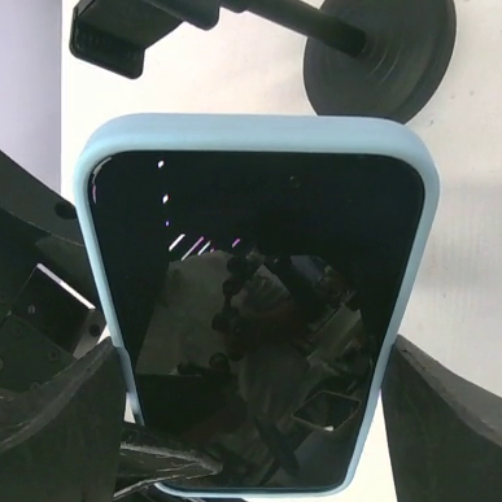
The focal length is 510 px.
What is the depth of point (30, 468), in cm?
7.9
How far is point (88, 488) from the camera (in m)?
0.104
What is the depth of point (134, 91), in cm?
59.1
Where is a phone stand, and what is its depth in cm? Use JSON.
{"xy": [383, 31], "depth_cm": 31.3}
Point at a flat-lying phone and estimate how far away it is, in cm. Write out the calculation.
Position in the image: (256, 241)
Endpoints: (103, 305), (405, 305)
Apparent span = 405 - 103 = 302 px
Actual span: about 7.5 cm
Depth = focal length * actual span / apparent span = 510 * 7.5 / 302 = 12.7 cm
